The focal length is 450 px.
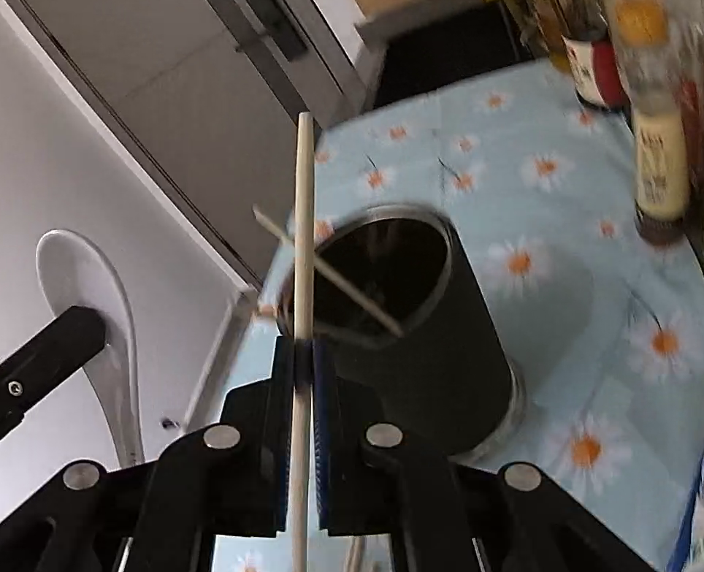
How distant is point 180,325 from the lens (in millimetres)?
1725

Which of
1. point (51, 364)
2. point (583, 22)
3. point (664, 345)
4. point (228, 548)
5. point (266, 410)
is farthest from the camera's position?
point (583, 22)

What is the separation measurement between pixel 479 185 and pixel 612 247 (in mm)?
182

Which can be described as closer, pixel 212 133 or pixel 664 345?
pixel 664 345

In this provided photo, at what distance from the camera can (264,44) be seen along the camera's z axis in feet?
3.705

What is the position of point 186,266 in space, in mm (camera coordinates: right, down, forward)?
(-692, -76, 1794)

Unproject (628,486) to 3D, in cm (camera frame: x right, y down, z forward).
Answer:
(18.3, 13.4, 23.1)

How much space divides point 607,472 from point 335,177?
1.741 ft

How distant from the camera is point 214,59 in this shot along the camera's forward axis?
1189mm

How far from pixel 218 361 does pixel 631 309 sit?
178.5cm

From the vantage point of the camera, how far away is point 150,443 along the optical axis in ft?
4.937

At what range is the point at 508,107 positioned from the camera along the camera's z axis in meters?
0.553

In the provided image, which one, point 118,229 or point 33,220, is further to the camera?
point 118,229

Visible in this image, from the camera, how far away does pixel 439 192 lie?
51.3 cm

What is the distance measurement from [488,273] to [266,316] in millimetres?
256

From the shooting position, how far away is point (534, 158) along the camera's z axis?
468mm

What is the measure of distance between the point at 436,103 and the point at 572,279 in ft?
1.348

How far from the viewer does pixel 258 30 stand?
43.20 inches

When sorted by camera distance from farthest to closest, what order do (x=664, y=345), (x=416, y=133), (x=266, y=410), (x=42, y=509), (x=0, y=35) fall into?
1. (x=0, y=35)
2. (x=416, y=133)
3. (x=664, y=345)
4. (x=266, y=410)
5. (x=42, y=509)

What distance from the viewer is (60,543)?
4.9cm

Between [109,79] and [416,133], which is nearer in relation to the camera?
[416,133]

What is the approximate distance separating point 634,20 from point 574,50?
248 millimetres

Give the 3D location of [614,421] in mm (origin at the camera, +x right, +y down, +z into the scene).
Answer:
(184, 98, 264)
